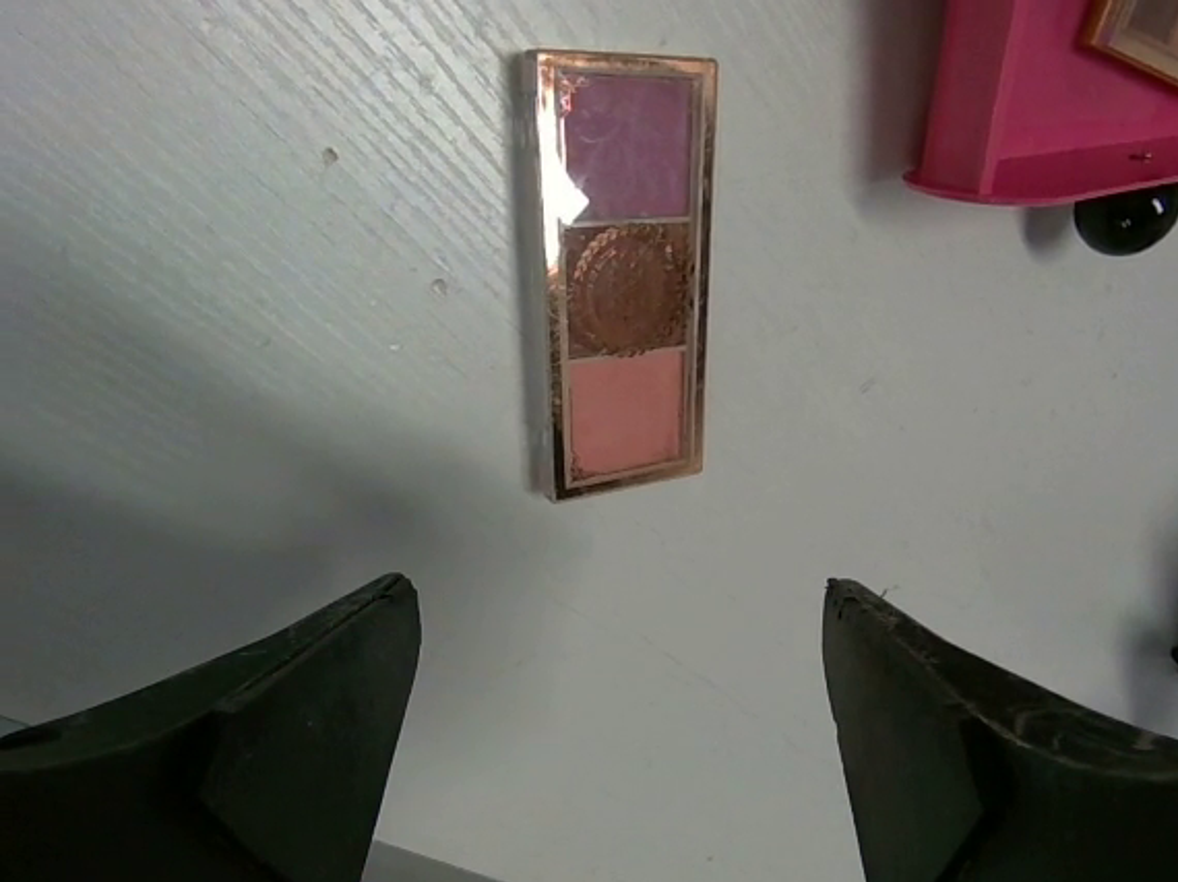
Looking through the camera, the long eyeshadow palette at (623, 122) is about 18.4 centimetres away.
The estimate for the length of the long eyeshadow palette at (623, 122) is 10.3 centimetres.
